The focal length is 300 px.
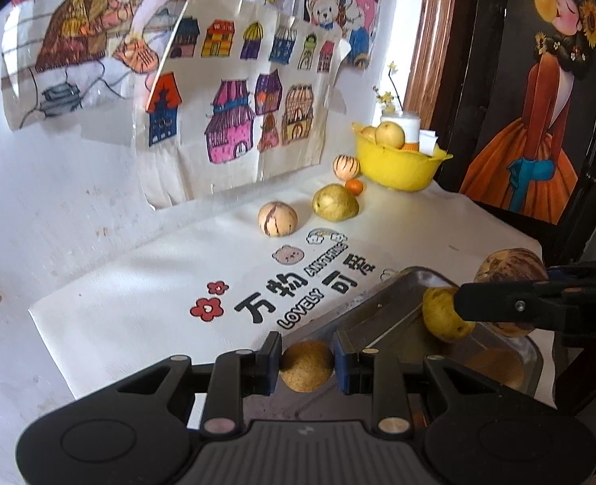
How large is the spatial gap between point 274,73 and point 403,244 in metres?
0.31

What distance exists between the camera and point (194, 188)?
0.35m

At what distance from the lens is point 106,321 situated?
0.751 ft

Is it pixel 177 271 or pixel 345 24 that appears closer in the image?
pixel 177 271

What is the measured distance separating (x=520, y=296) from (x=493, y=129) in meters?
0.94

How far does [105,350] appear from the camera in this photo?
20.5 cm

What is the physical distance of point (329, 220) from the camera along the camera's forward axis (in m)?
0.43

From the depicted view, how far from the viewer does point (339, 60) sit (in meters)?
0.47

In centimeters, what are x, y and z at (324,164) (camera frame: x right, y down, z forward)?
(5.3, -16.1, 59.5)

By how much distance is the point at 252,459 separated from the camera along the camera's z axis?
0.148 feet

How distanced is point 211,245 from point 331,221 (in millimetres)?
182

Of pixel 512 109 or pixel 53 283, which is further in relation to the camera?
pixel 512 109

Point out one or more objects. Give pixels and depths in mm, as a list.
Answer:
- small brown fruit (306, 366): 127 mm

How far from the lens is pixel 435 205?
55.9 cm

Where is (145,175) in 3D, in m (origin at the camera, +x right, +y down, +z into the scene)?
(-0.168, -0.076, 0.293)

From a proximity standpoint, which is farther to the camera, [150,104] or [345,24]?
[345,24]

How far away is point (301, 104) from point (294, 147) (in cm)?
7.7

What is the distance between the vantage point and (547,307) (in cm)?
7.9
